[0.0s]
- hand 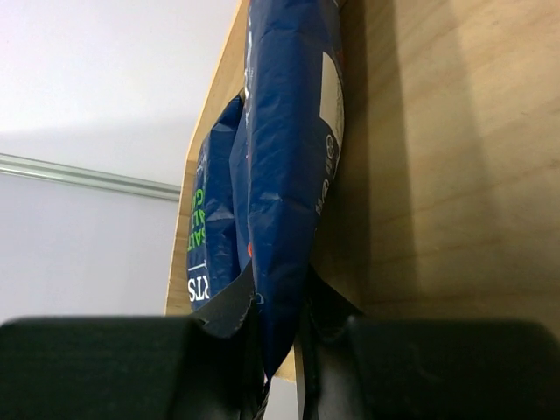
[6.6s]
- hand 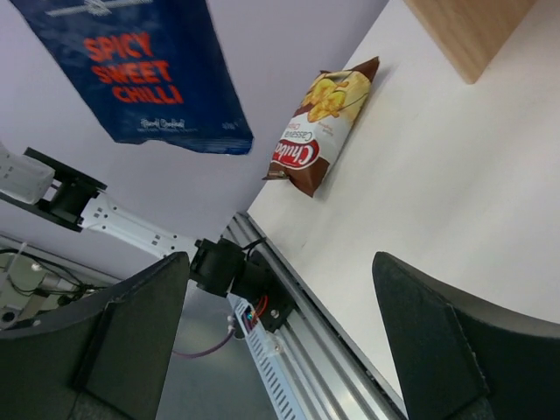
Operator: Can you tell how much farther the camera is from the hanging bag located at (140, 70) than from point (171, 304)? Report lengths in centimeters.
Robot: 8.8 centimeters
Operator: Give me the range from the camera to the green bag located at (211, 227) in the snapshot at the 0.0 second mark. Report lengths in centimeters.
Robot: 22.3 centimeters
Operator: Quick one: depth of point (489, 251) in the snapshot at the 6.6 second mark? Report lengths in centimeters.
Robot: 34.8 centimeters
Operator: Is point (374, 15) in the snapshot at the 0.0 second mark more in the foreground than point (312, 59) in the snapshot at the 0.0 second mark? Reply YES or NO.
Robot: NO
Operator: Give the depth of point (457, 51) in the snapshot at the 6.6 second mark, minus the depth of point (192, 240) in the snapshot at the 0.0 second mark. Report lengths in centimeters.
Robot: 17.0 centimeters
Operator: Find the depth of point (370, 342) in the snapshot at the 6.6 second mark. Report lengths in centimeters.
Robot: 40.5 centimeters
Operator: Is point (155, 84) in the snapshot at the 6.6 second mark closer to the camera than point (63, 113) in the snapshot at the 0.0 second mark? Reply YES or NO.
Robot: YES
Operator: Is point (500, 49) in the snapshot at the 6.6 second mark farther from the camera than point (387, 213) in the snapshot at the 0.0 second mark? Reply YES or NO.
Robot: YES
